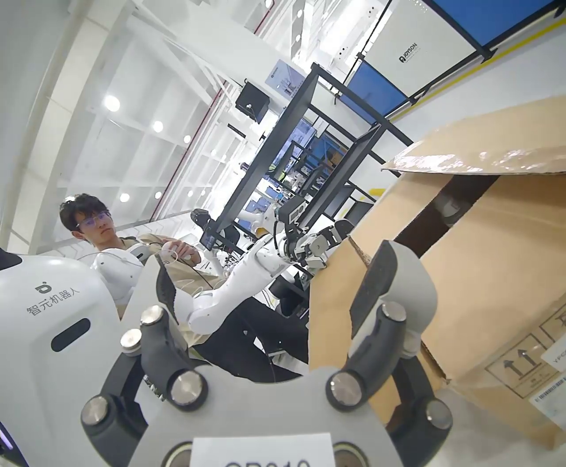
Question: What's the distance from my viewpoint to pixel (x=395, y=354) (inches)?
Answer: 2.4 inches

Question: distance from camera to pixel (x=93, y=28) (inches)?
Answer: 104.9 inches

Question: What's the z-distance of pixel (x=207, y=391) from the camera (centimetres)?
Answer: 5.9 centimetres

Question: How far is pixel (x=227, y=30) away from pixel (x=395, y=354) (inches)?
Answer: 185.1 inches

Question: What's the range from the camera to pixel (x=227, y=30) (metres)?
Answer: 3.221 metres

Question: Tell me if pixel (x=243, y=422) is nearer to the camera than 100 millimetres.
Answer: yes

